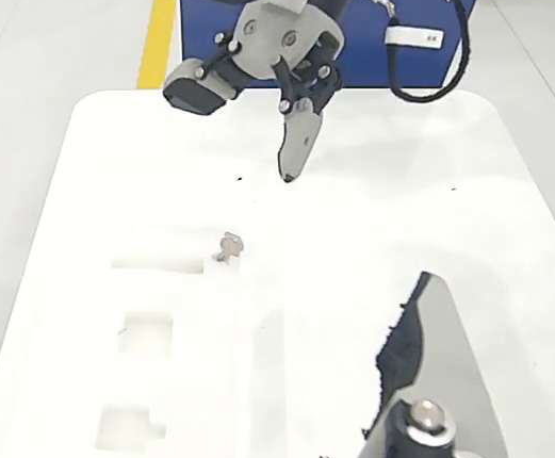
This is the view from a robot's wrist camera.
Which is closest to the camera between the spot at column 101, row 176 and the spot at column 27, row 104?

The spot at column 101, row 176 is nearer the lens.

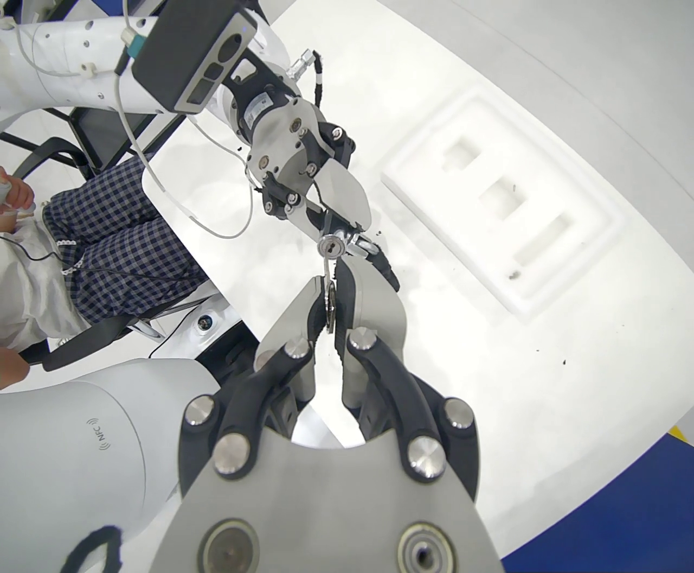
Which is closest to the camera between the spot at column 300, row 162 and the spot at column 560, row 51?

The spot at column 300, row 162 is nearer the lens.

